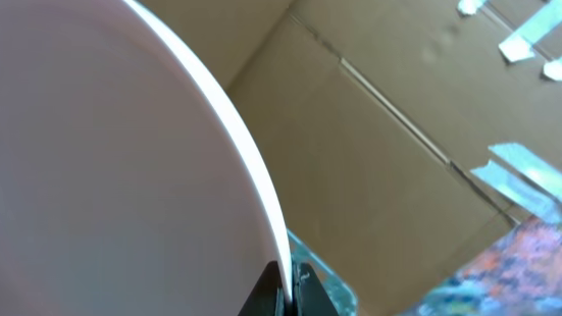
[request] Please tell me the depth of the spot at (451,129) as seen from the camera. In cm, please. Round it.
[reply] 79
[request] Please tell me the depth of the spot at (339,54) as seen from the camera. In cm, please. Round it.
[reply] 86
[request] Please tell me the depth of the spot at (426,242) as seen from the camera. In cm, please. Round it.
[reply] 84
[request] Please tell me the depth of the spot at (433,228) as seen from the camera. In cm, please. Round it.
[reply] 83
